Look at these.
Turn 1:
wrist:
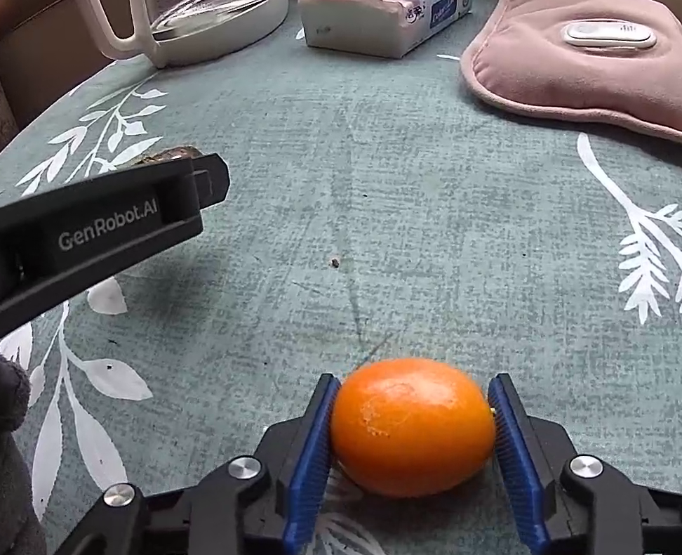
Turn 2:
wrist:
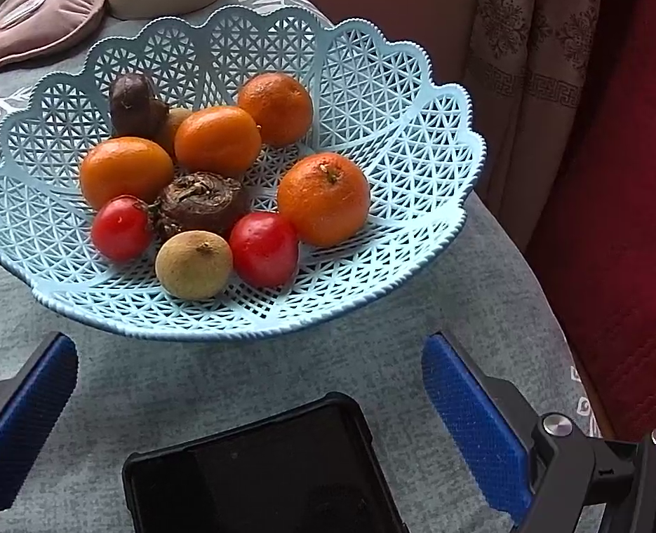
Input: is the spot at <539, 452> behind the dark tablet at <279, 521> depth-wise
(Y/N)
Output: N
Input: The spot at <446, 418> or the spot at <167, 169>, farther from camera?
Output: the spot at <167, 169>
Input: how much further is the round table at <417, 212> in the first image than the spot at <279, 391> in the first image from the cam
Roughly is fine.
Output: about 4 centimetres
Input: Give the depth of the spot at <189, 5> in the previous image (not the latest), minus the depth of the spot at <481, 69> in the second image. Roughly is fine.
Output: -46 centimetres
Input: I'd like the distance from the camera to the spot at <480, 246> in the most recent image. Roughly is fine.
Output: about 19 centimetres
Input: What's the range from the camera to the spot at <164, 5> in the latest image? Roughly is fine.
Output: about 34 centimetres
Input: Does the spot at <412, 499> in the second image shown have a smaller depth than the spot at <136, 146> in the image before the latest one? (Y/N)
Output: Y
